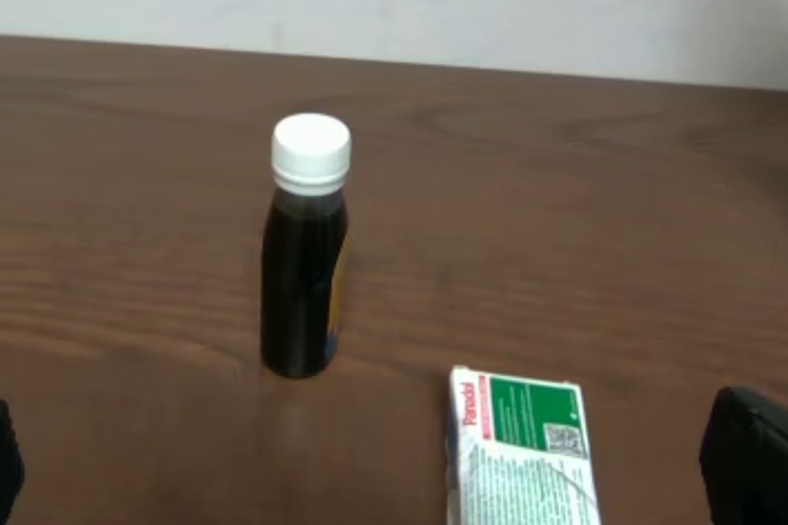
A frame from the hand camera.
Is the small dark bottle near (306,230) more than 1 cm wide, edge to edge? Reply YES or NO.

YES.

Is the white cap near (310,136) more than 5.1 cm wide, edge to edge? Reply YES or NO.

NO.

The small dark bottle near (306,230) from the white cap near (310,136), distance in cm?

About 3.7 cm.

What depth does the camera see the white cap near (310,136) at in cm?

About 27.1 cm.

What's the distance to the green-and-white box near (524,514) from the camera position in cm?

About 23.4 cm.

